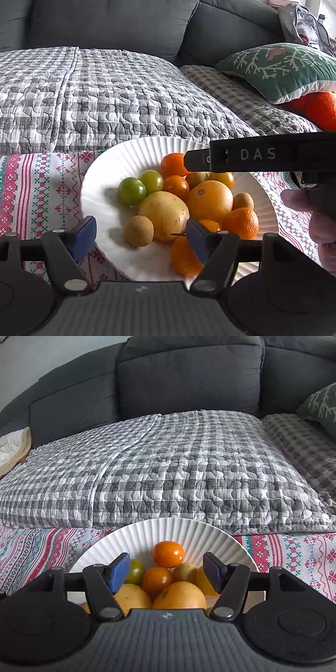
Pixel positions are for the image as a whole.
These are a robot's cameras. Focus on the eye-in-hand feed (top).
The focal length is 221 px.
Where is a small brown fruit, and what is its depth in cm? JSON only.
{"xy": [138, 230], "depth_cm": 17.3}
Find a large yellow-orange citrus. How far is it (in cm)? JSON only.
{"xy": [210, 202], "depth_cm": 20.8}
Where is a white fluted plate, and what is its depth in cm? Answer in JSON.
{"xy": [104, 175], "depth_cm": 22.5}
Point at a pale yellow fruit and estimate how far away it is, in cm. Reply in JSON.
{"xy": [164, 215], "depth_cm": 18.9}
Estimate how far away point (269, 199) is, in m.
0.226
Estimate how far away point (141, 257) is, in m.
0.171
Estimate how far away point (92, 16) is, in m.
0.581
